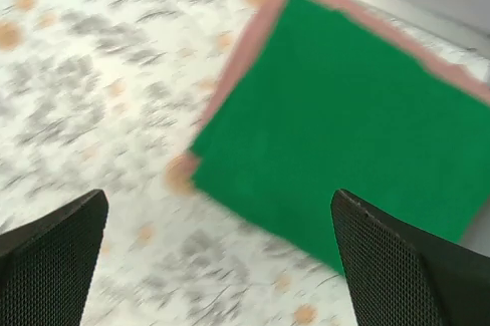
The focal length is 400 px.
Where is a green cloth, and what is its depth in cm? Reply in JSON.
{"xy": [334, 111], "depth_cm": 34.4}
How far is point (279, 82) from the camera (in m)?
0.342
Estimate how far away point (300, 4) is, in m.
0.349
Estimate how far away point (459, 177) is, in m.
0.351
